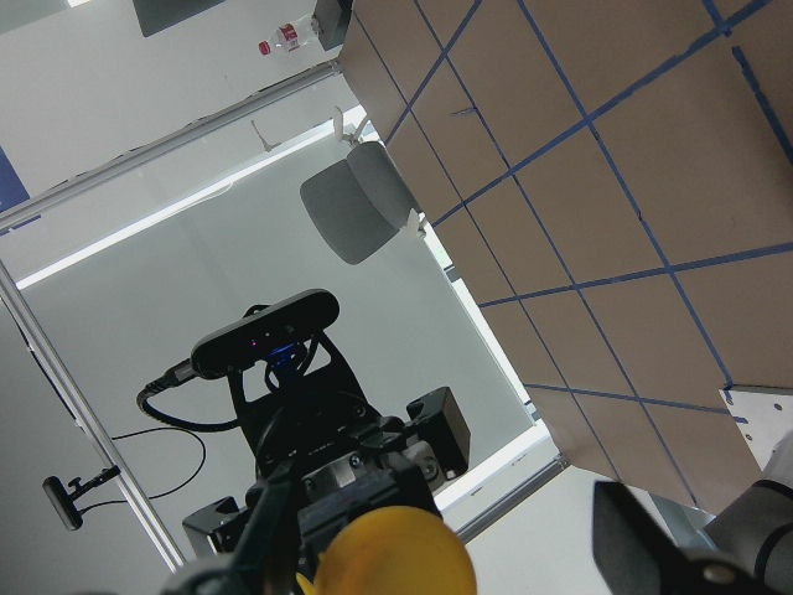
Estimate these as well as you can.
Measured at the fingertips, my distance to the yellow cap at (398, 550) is 2.0 cm.
